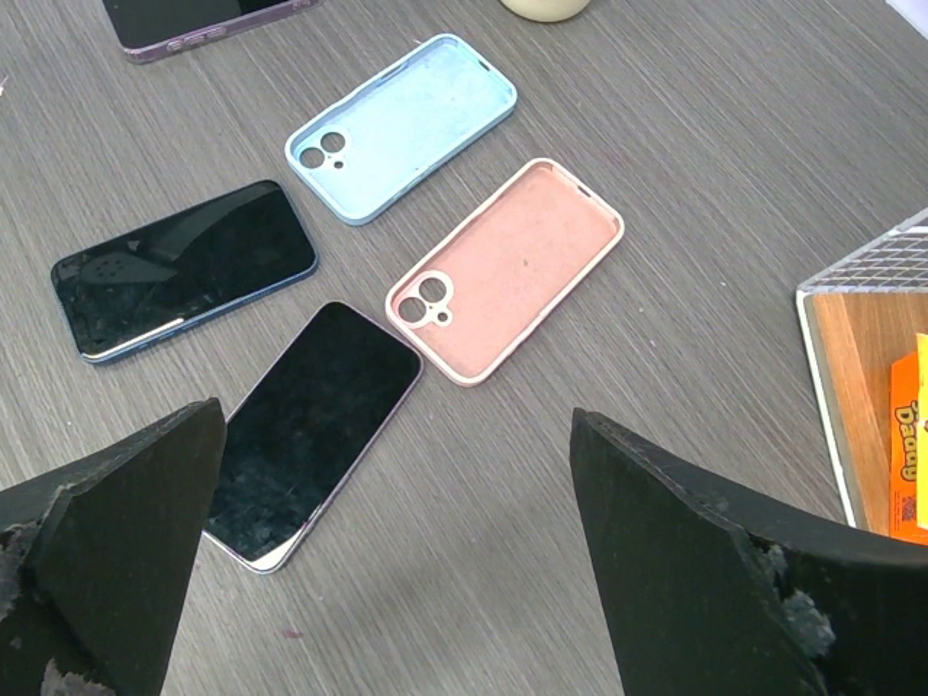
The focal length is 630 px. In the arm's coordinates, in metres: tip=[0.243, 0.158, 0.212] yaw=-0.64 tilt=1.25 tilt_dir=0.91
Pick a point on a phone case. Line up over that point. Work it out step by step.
Phone case: pixel (377, 141)
Spot straight below the gripper: (379, 514)
Error right in the picture ~ -0.006 m
Error up in the picture ~ 0.235 m
Picture right, in the arm's axes = (cos(yaw), sin(yaw)) = (cos(-0.64), sin(-0.64)) = (0.802, -0.597)
Picture up, in the arm's axes = (-sin(yaw), cos(yaw)) = (0.597, 0.802)
Move = error right * picture right + error up * picture up = -0.006 * (0.802, -0.597) + 0.235 * (0.597, 0.802) = (0.135, 0.192) m
New position = tip + move = (0.243, 0.158) + (0.135, 0.192) = (0.378, 0.350) m
Length of the move = sqrt(0.135**2 + 0.192**2) = 0.235 m
Lined up before the move (within 0.02 m)? 0.235 >= 0.02, so no
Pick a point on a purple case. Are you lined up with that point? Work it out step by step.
Purple case: pixel (208, 35)
Spot straight below the gripper: (379, 514)
Error right in the picture ~ -0.125 m
Error up in the picture ~ 0.321 m
Picture right, in the arm's axes = (cos(yaw), sin(yaw)) = (cos(-0.64), sin(-0.64)) = (0.802, -0.597)
Picture up, in the arm's axes = (-sin(yaw), cos(yaw)) = (0.597, 0.802)
Move = error right * picture right + error up * picture up = -0.125 * (0.802, -0.597) + 0.321 * (0.597, 0.802) = (0.091, 0.332) m
New position = tip + move = (0.243, 0.158) + (0.091, 0.332) = (0.334, 0.490) m
Length of the move = sqrt(0.091**2 + 0.332**2) = 0.344 m
Lined up (within 0.02 m)? 0.344 >= 0.02, so no
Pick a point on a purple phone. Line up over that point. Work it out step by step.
Purple phone: pixel (151, 35)
Spot straight below the gripper: (379, 514)
Error right in the picture ~ -0.162 m
Error up in the picture ~ 0.313 m
Picture right, in the arm's axes = (cos(yaw), sin(yaw)) = (cos(-0.64), sin(-0.64)) = (0.802, -0.597)
Picture up, in the arm's axes = (-sin(yaw), cos(yaw)) = (0.597, 0.802)
Move = error right * picture right + error up * picture up = -0.162 * (0.802, -0.597) + 0.313 * (0.597, 0.802) = (0.057, 0.348) m
New position = tip + move = (0.243, 0.158) + (0.057, 0.348) = (0.300, 0.506) m
Length of the move = sqrt(0.057**2 + 0.348**2) = 0.353 m
Lined up before the move (within 0.02 m)? 0.353 >= 0.02, so no
